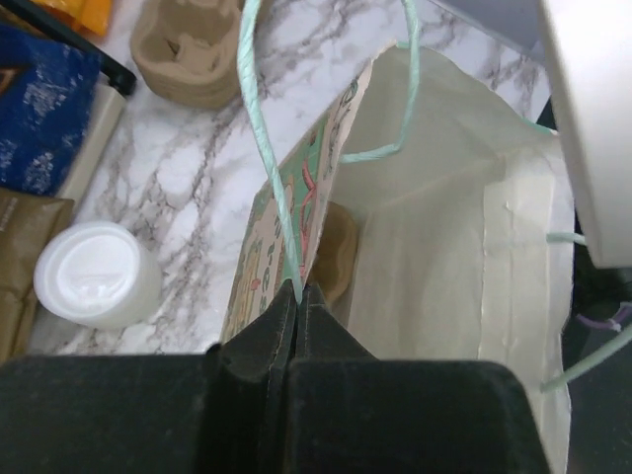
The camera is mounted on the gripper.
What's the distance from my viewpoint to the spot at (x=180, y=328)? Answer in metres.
0.404 metres
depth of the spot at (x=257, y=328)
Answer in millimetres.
96 millimetres
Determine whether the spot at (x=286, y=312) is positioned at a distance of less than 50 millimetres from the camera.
No
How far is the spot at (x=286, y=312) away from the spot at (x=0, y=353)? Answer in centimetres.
37.1 centimetres
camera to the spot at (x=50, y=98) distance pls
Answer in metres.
0.362 metres
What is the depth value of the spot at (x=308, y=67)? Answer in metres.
0.486 metres
